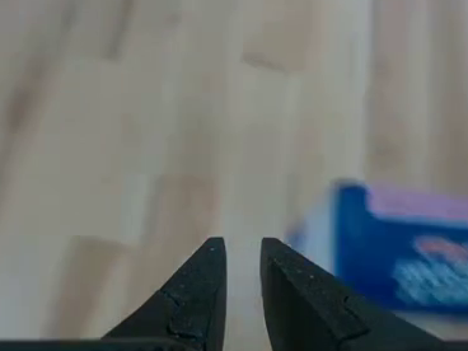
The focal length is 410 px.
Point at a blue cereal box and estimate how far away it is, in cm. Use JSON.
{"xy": [440, 254], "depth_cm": 12.8}
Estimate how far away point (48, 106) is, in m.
0.289
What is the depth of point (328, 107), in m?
0.287
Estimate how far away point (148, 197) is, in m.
0.266
